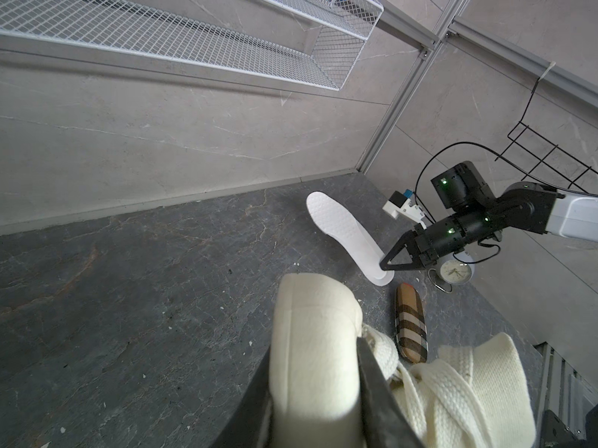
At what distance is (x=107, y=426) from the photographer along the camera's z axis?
296 mm

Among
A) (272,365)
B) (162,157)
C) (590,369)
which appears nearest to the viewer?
(272,365)

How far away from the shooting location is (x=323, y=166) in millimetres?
800

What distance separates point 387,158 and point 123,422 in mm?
884

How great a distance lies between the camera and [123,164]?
441 millimetres

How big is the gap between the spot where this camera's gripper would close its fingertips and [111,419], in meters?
0.33

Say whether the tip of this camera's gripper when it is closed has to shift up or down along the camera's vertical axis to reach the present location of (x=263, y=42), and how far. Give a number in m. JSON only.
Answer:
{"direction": "up", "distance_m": 0.329}

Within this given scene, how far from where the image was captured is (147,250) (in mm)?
438

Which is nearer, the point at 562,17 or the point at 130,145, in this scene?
the point at 130,145

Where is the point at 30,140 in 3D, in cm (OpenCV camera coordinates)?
(-35.0, -10.3, 35.5)

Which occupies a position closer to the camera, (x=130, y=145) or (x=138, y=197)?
(x=130, y=145)

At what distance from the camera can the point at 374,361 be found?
0.08 m

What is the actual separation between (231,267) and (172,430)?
0.716ft

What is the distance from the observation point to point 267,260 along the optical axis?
507mm

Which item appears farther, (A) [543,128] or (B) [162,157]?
(A) [543,128]

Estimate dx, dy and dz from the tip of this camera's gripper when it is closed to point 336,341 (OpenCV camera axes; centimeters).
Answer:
(0.3, -1.4, -2.1)

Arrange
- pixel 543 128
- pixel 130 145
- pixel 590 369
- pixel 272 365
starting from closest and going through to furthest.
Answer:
pixel 272 365 → pixel 130 145 → pixel 543 128 → pixel 590 369

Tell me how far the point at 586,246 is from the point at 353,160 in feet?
2.15

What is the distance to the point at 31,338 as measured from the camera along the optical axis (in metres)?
0.32

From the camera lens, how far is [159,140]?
0.45 meters

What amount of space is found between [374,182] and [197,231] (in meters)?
0.68

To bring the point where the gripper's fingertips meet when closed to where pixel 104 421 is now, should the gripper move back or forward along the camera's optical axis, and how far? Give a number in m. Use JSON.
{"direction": "forward", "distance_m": 0.200}

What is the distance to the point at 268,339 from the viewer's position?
408 mm

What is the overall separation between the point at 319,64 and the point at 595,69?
0.59 metres

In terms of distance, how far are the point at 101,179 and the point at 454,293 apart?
80.5 cm

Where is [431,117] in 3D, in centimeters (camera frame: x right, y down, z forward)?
(41.1, -31.2, 73.6)

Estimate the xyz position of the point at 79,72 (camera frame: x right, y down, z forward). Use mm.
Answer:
(-276, -180, 334)
